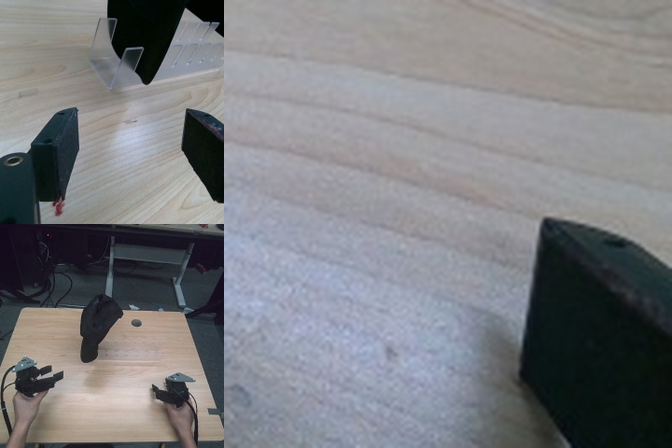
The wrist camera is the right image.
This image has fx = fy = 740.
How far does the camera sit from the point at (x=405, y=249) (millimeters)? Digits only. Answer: 117
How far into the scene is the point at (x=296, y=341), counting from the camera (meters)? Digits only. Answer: 0.105
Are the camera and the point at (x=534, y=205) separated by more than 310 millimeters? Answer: no
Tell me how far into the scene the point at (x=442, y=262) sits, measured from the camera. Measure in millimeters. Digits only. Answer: 116
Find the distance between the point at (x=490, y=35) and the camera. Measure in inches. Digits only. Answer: 5.7
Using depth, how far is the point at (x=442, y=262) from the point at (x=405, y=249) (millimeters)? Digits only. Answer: 6
